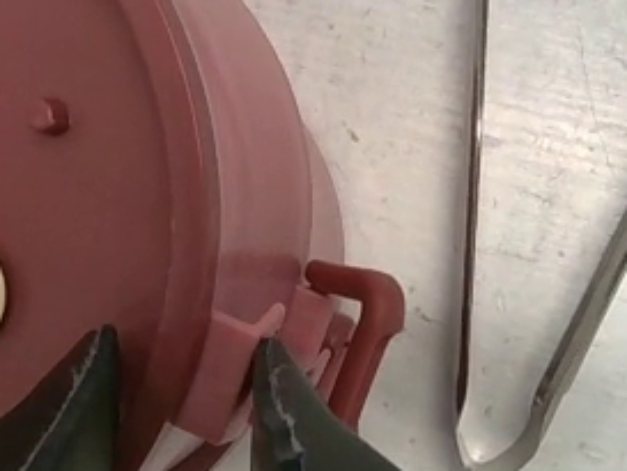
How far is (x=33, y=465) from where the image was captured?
8.9cm

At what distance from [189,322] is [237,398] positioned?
1.5 centimetres

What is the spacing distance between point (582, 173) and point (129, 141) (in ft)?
0.51

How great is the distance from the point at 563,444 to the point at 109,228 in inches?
6.52

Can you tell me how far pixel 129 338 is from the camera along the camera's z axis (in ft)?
0.48

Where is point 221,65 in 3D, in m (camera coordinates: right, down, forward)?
(-0.016, -0.029, 0.156)

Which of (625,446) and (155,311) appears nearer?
(155,311)

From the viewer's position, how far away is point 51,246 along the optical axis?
151mm

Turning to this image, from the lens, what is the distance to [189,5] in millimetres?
153

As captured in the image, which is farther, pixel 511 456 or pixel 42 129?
pixel 511 456

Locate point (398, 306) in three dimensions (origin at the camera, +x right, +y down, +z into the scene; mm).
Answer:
(17, 15, 186)

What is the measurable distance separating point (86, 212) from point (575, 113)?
16.2cm

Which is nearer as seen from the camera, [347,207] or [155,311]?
[155,311]

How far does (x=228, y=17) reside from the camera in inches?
6.87

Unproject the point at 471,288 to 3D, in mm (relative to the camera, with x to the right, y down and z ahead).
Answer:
(45, 15, 266)

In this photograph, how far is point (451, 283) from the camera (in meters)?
0.27

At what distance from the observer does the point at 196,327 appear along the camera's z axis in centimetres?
13.6

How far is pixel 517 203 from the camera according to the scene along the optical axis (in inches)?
10.45

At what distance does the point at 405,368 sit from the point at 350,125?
0.07 meters

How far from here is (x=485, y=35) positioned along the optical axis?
268 millimetres

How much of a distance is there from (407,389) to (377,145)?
0.240ft
